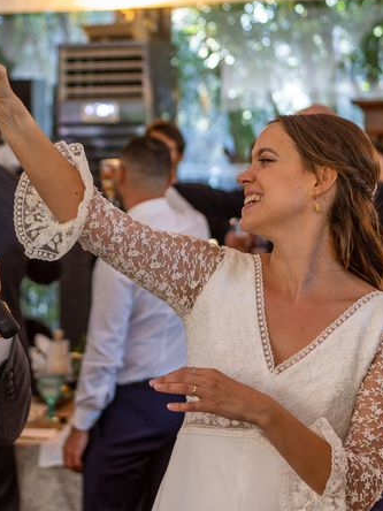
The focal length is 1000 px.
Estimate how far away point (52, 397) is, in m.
4.059
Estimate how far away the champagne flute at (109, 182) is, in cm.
463.7
